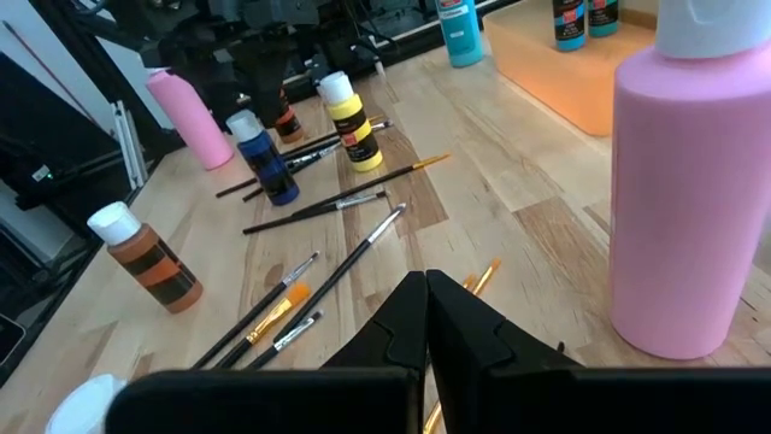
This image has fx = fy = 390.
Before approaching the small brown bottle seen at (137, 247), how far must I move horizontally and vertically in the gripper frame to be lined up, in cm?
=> 20.5 centimetres left, 7.0 centimetres down
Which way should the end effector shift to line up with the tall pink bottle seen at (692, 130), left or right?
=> right
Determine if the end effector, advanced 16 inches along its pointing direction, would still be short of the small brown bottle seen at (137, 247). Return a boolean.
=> false
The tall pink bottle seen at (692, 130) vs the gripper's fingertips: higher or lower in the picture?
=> higher
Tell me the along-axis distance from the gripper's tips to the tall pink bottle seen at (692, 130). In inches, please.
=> approximately 1.0 inches
